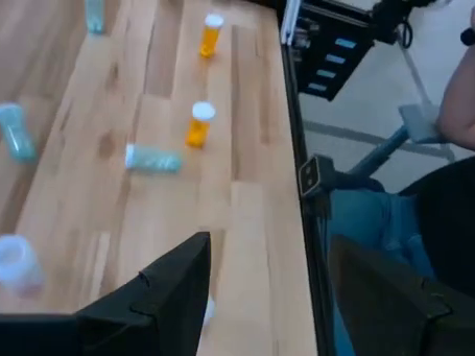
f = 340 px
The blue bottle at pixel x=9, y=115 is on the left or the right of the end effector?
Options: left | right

left

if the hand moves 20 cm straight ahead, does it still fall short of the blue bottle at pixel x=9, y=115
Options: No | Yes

Yes

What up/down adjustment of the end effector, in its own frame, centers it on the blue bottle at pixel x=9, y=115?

up 0.7 cm

